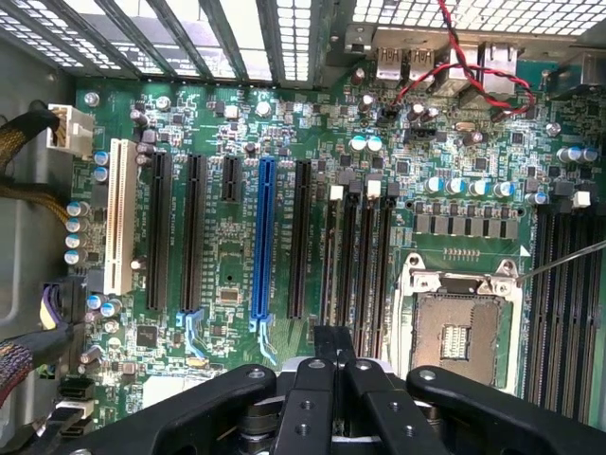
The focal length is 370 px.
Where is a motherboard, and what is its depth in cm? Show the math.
Position in the image: (247, 217)
Edges: (66, 254), (537, 227)
Apparent size = √((537 - 66)² + (254 - 227)²) = 472 px
Actual size ≈ 27.4 cm
Distance = focal length · actual size / apparent size = 370 · 27.4 / 472 = 21.5 cm
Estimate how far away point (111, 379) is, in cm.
22.0
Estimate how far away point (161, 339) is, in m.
0.221
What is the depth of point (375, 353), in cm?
21.7
